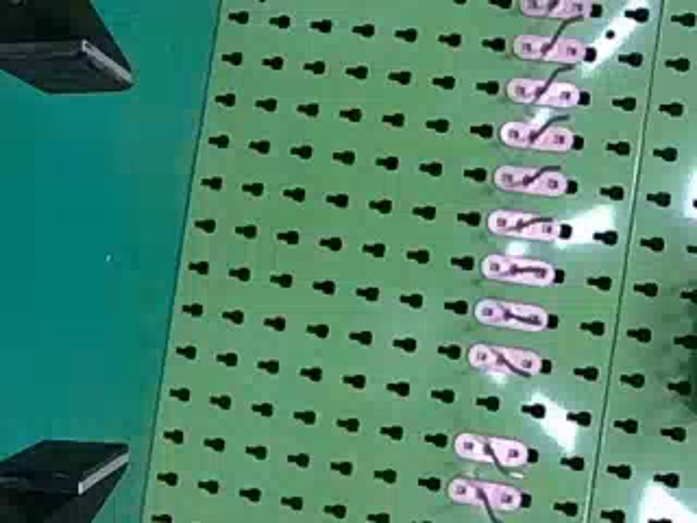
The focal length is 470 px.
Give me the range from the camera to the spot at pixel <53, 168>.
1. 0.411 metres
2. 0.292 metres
1
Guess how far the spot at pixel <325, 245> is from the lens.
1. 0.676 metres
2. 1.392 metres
1
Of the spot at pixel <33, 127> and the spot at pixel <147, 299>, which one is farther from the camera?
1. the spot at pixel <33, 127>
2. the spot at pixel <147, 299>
2
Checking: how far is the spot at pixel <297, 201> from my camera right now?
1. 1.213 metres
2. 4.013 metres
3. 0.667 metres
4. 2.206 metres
3
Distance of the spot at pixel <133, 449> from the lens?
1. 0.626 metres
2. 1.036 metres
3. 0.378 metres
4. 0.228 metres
1
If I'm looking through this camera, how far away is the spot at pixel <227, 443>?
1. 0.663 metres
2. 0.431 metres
1
